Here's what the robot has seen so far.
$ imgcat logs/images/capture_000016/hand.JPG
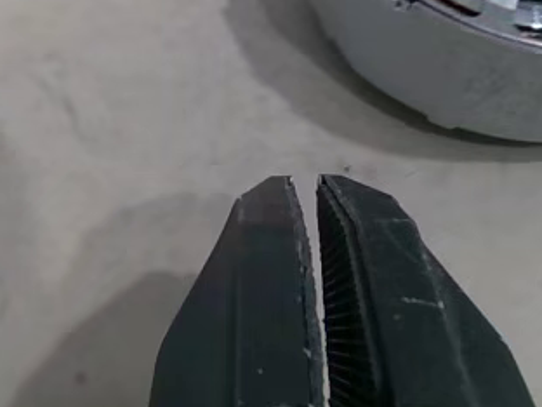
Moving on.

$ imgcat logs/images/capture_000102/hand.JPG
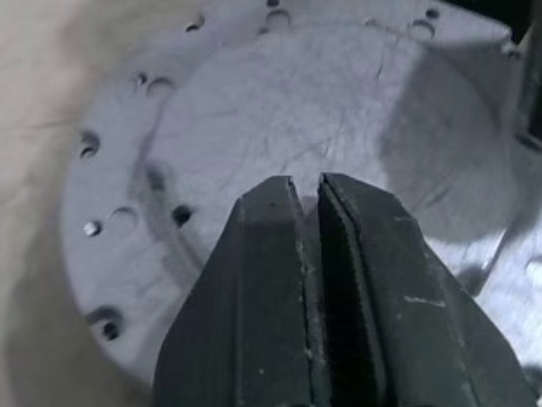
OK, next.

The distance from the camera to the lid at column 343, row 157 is 115 mm.
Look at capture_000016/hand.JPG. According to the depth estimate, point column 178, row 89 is 148 mm from the camera.
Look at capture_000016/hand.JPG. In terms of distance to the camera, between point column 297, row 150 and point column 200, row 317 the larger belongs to point column 297, row 150.
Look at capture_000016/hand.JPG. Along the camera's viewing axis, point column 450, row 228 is 136 mm out.
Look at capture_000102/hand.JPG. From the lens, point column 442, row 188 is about 113 mm away.
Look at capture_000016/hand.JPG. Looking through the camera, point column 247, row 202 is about 88 mm away.
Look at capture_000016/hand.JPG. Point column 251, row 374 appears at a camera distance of 62 mm.
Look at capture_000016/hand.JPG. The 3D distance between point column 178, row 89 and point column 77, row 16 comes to 34 mm.
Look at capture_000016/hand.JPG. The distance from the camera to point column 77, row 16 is 158 mm.
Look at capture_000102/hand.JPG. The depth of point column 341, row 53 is 124 mm.
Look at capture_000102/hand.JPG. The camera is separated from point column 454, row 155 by 115 mm.
